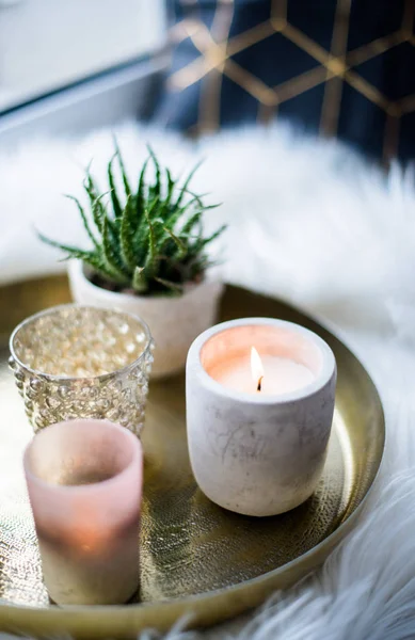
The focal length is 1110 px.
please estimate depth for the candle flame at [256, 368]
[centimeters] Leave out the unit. 54.8
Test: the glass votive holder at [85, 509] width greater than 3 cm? Yes
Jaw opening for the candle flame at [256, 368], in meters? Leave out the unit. 0.006
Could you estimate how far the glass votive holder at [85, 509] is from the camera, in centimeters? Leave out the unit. 47.5
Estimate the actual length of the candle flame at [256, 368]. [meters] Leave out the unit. 0.022
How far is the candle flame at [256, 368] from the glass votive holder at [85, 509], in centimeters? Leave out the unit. 12.0
